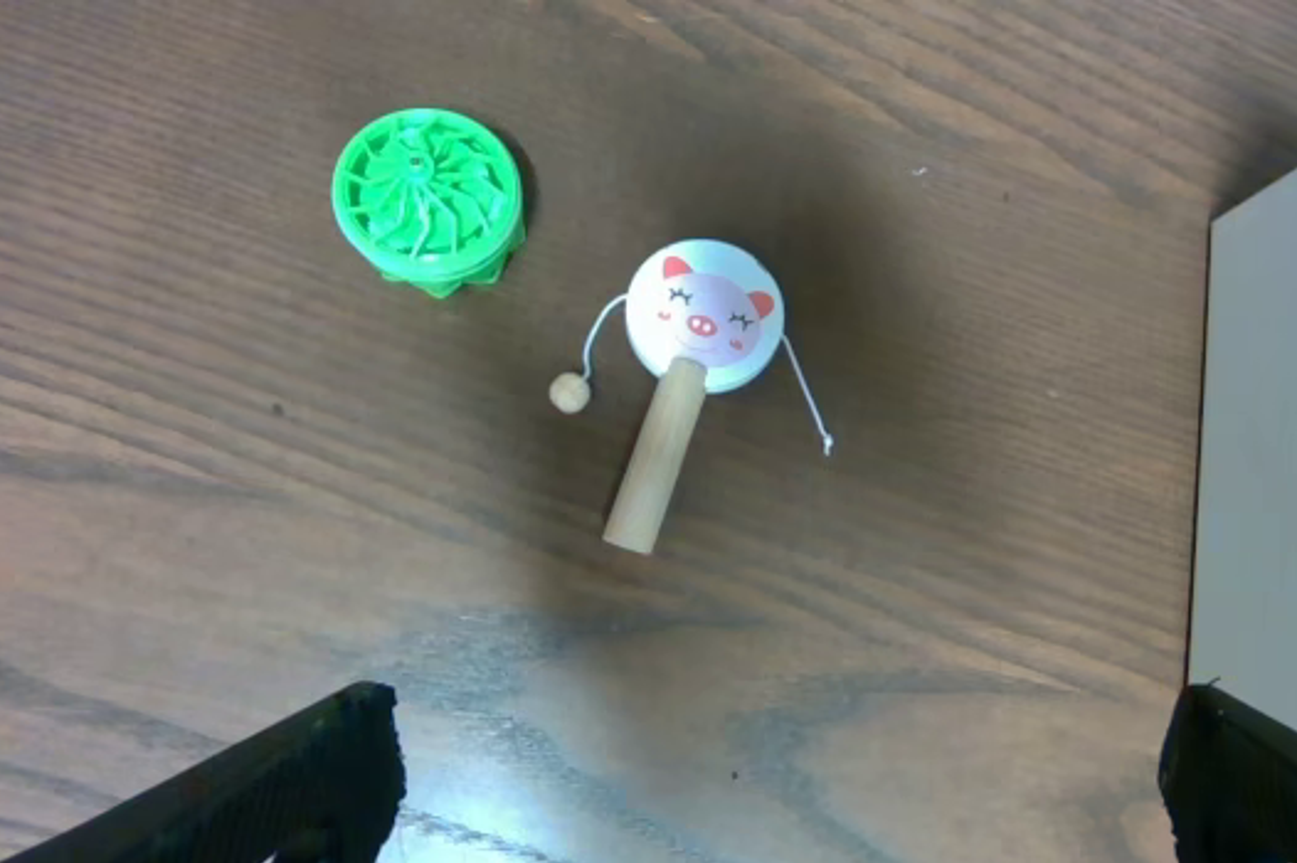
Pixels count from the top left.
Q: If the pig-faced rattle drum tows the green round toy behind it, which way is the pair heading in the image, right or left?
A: Right
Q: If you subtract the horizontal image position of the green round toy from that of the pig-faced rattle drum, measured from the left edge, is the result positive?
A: Yes
